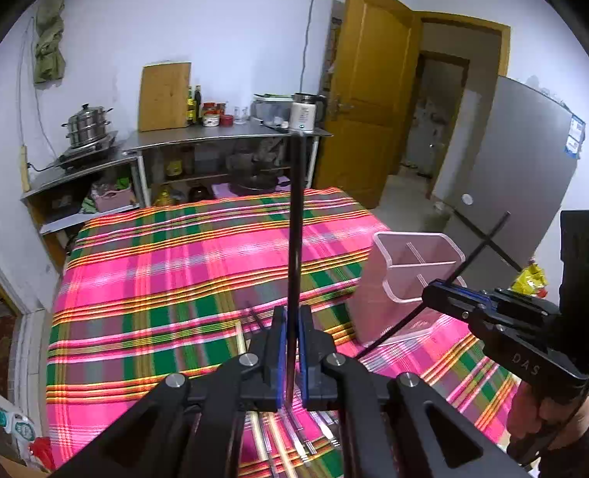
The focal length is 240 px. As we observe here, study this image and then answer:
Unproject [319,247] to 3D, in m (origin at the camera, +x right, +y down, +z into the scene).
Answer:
(0.050, 0.018, 0.483)

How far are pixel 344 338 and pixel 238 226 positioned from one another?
31.6cm

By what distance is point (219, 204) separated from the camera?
0.567m

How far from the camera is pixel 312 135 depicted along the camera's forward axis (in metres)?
1.299

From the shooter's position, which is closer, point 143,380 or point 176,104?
point 143,380

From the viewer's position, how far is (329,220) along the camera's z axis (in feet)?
1.905

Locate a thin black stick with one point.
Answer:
[296, 216]

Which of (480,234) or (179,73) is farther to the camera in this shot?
(179,73)

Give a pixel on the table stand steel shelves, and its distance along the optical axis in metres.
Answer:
[224,134], 1.121 metres

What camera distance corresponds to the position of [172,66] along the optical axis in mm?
1002

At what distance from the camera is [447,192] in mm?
2513

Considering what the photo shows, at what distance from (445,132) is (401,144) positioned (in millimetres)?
1016

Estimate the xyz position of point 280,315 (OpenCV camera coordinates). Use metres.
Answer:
(-0.006, 0.036, 0.108)

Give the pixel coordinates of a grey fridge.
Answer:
(507,159)

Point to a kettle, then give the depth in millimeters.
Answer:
(302, 113), 1210 millimeters

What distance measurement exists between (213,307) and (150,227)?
276 millimetres

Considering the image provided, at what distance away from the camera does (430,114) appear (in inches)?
117.61

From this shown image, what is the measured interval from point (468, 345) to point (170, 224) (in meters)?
0.657

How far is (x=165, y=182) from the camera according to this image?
131.1 cm

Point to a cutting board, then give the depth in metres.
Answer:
[163, 97], 1.088 metres

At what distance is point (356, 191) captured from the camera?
193.5cm

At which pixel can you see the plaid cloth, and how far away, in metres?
[158, 295], 0.331 metres

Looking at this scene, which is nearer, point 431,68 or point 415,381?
point 415,381
